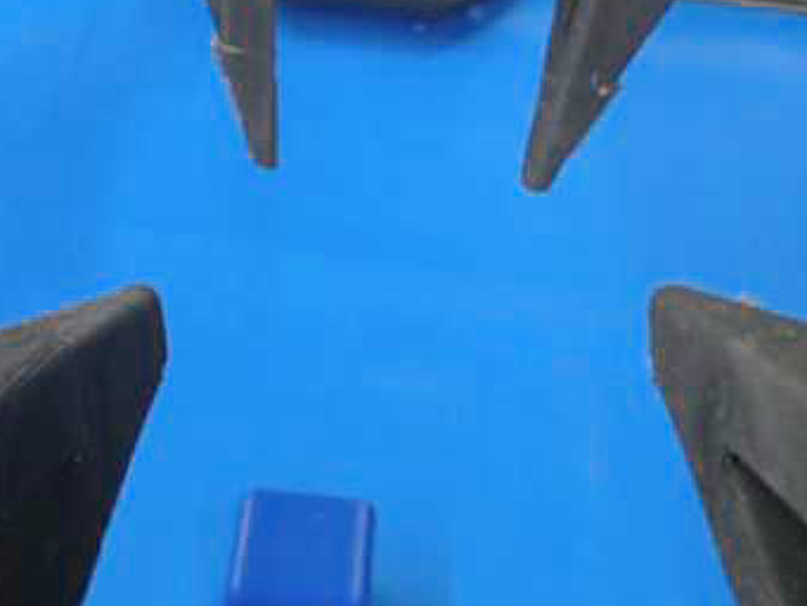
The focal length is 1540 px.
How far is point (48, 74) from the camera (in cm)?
67.3
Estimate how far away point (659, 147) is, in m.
0.692
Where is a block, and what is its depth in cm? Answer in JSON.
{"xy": [299, 581], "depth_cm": 42.7}
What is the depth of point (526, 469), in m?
0.531
